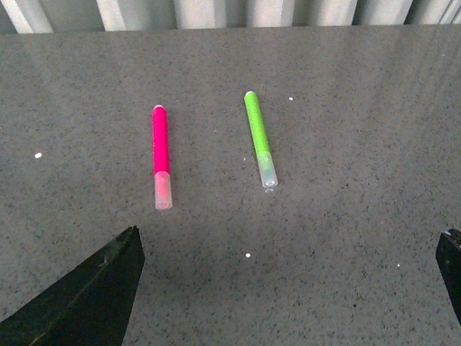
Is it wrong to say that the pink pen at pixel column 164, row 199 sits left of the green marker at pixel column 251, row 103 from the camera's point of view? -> no
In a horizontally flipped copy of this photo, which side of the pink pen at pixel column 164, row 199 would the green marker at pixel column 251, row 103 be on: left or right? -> left
